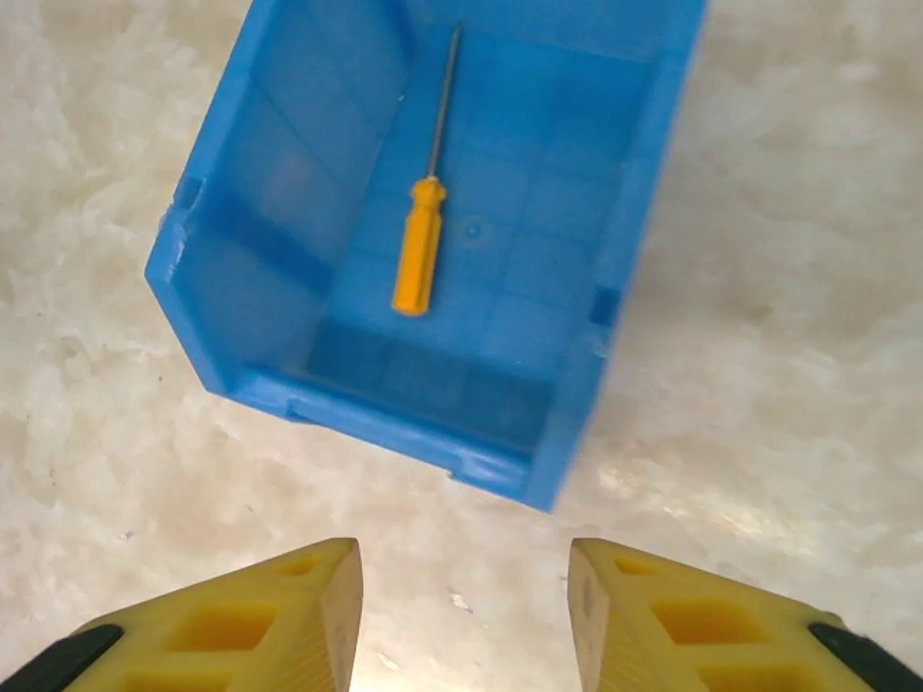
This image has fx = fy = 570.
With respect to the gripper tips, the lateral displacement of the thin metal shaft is 0.2 centimetres left.
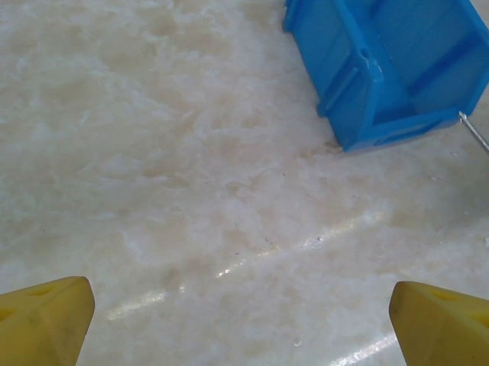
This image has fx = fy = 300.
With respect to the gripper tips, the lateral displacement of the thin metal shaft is 25.5 centimetres right.
